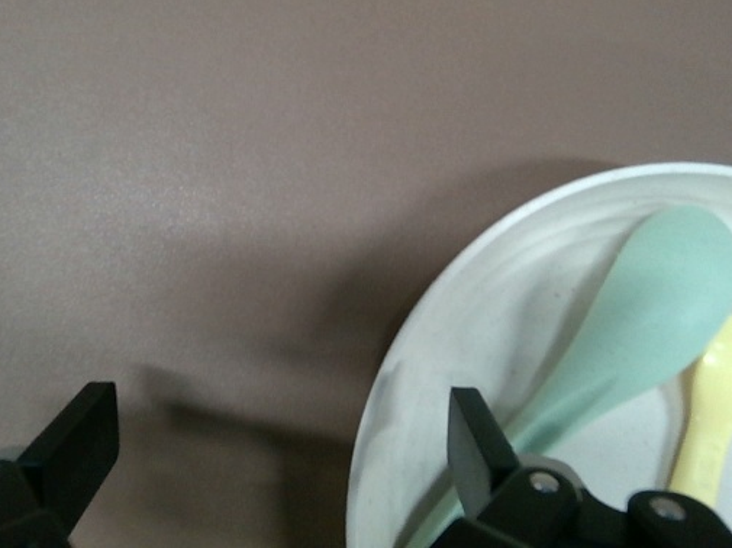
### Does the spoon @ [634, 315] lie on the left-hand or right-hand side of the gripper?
right

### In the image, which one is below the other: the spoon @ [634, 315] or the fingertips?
The fingertips.

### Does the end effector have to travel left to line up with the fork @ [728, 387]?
No.

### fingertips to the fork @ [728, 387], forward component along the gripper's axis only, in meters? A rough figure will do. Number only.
0.01

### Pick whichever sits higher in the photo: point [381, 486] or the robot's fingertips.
The robot's fingertips.

